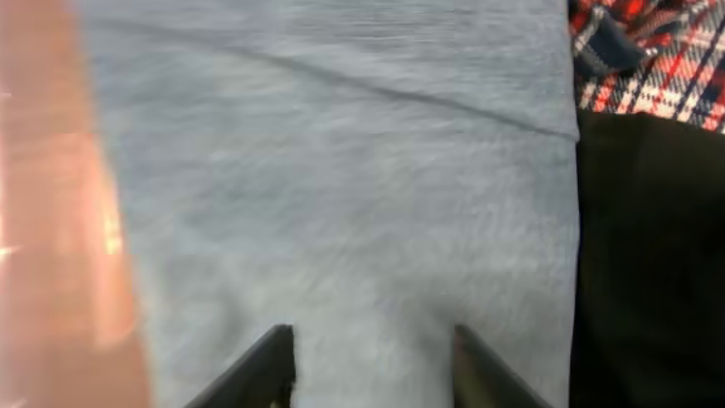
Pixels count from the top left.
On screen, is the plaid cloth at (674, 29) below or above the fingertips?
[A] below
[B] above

B

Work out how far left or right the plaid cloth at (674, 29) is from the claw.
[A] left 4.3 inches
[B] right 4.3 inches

B

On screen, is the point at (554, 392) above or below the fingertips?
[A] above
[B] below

B

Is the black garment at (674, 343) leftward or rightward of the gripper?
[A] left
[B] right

B

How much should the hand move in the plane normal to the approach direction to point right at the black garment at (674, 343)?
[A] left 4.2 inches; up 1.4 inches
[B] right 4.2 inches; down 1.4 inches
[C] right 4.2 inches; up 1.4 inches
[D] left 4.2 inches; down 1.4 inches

B

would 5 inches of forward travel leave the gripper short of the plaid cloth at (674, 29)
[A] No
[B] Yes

A

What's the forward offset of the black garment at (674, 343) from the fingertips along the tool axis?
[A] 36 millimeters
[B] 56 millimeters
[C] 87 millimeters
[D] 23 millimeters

A

